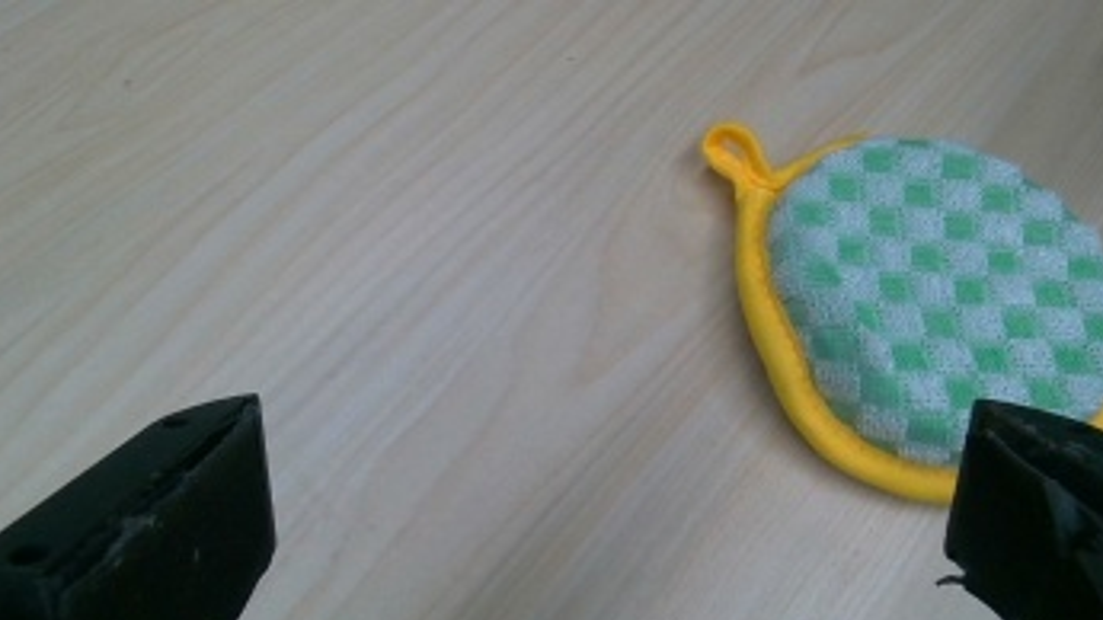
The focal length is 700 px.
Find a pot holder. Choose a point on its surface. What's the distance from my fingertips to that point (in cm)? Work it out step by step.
Where the fingertips would meet: pixel (606, 429), depth ≈ 11.4 cm
Pot holder: pixel (928, 279), depth ≈ 20.0 cm
Ahead = object depth - fingertip depth = 20.0 - 11.4 = 8.6 cm
Right of the fingertips ≈ 10.1 cm
Down from the fingertips ≈ -3.8 cm
Straight-line distance = sqrt(ahead^2 + right^2 + down^2) = sqrt(8.6^2 + 10.1^2 + (-3.8)^2) = 13.8 cm
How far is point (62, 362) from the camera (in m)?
0.203
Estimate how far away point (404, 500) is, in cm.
19.6
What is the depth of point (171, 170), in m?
0.230
